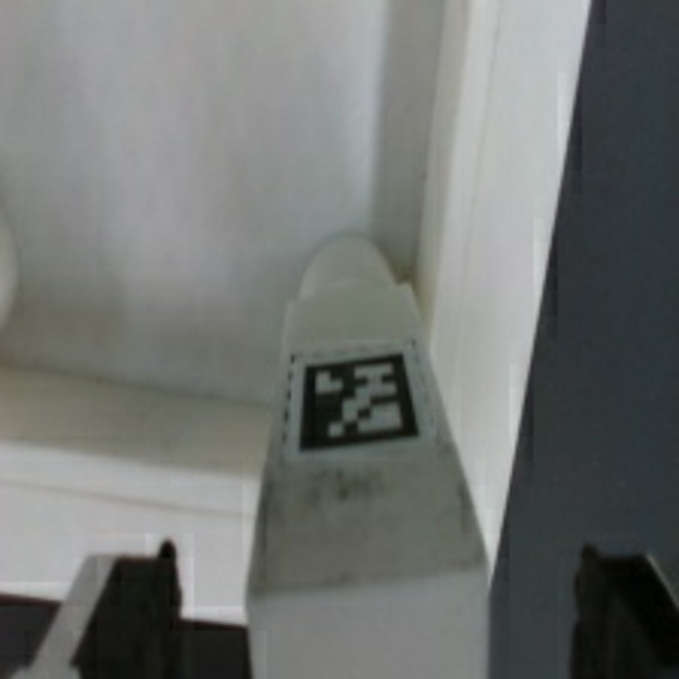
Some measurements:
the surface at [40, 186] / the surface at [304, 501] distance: 0.114 m
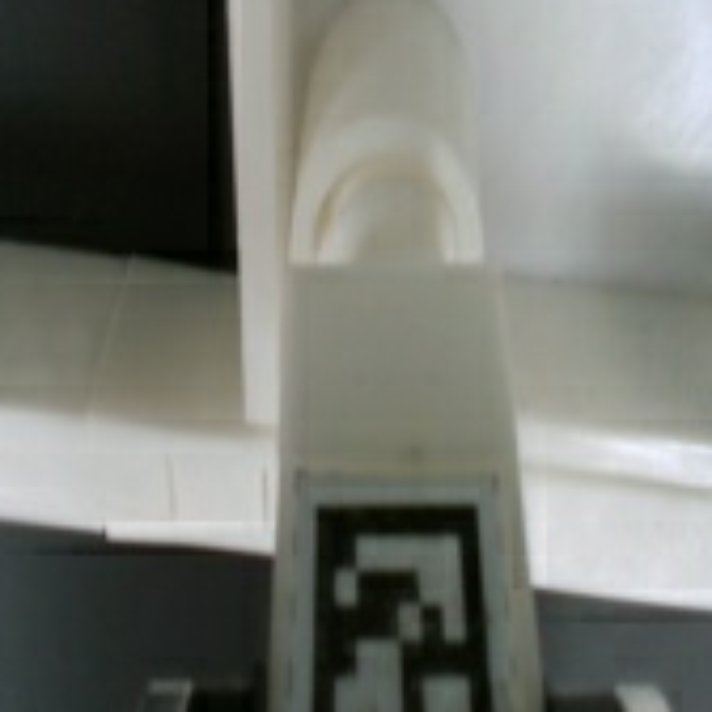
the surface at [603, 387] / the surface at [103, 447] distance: 0.102 m
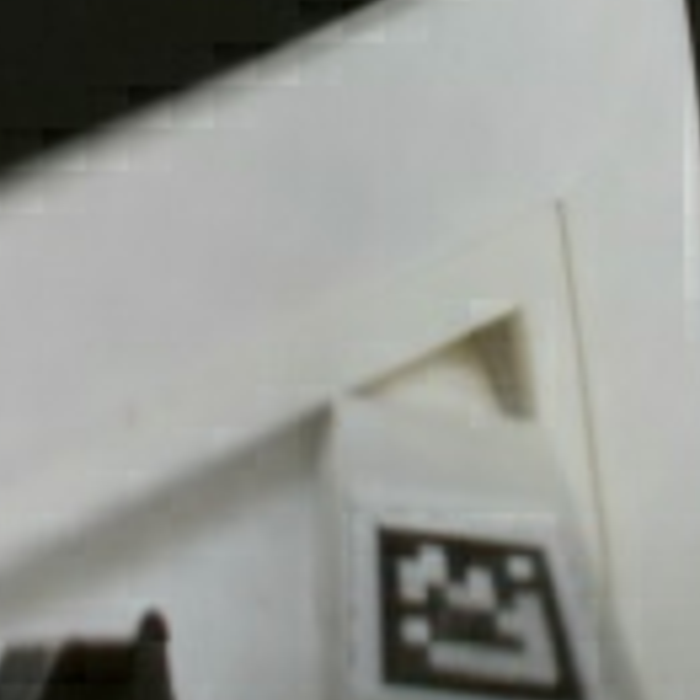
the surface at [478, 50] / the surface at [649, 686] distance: 0.061 m
